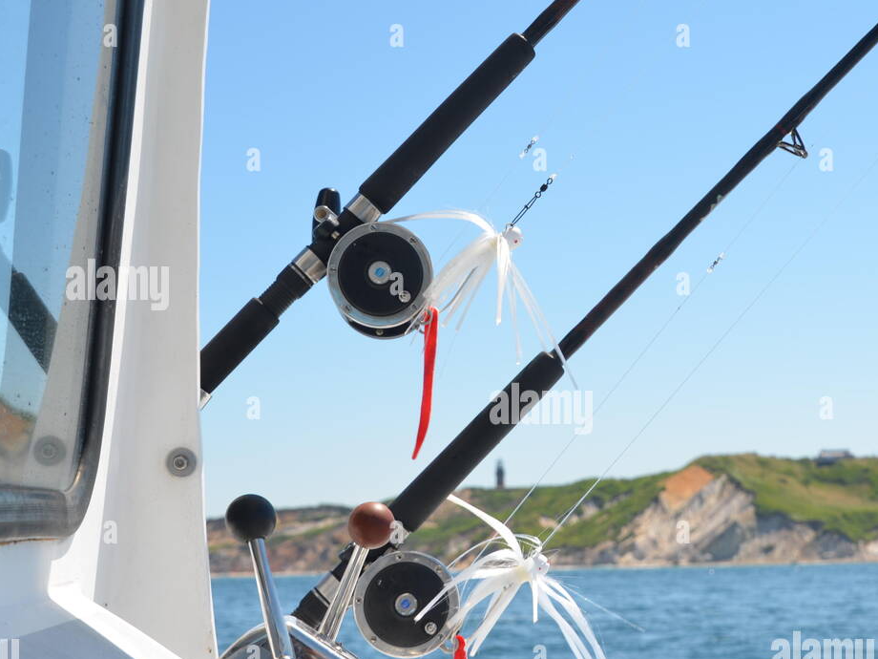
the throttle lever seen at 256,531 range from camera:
1.3 m
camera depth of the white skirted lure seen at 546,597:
1.4 m
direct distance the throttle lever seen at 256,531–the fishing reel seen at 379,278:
0.3 m
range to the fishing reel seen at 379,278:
1.5 m
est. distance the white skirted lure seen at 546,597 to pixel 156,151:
0.6 m
